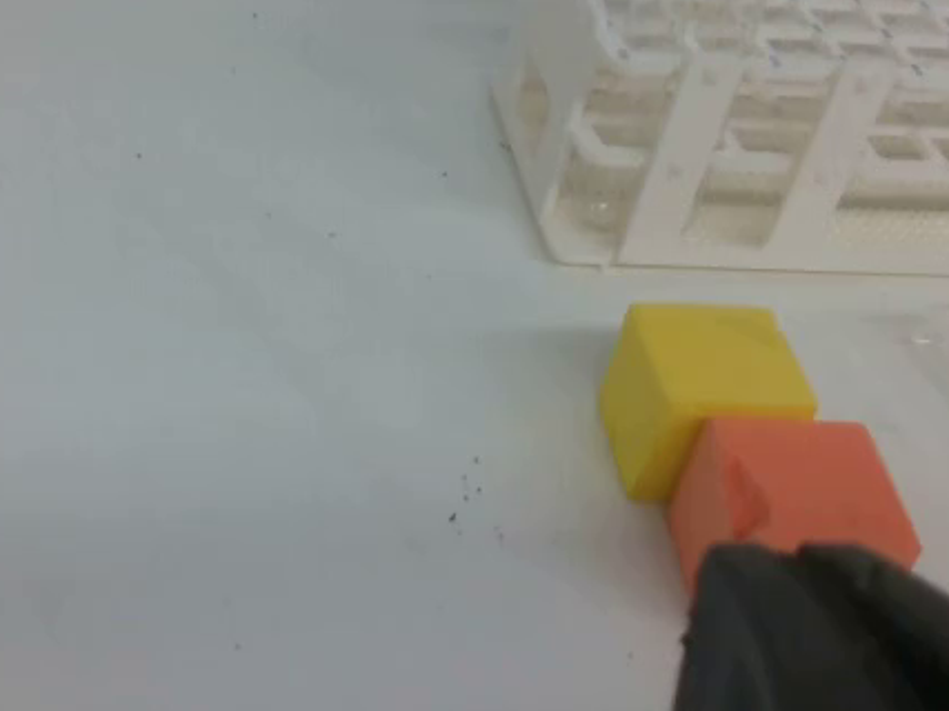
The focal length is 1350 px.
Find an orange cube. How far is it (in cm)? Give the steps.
Position in the image: (790, 483)
Edge pixels: (669, 510), (892, 483)
Size in the image = sqrt((892 - 669)**2 + (510 - 483)**2) = 225 px
Actual size ~ 4.5 cm
Distance from the camera = focal length * actual size / size in the image = 1350 * 4.5 / 225 = 27.0 cm
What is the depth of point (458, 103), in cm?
43.3
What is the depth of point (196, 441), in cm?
30.5
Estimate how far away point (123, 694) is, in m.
0.25
